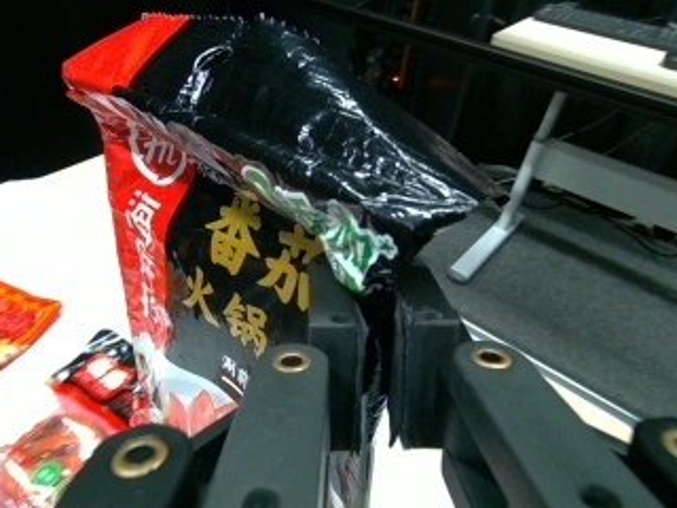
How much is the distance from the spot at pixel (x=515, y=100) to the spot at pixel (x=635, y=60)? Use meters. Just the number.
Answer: 0.789
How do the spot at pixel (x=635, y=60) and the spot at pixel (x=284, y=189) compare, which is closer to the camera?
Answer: spot at pixel (x=284, y=189)
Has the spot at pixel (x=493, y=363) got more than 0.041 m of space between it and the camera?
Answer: Yep
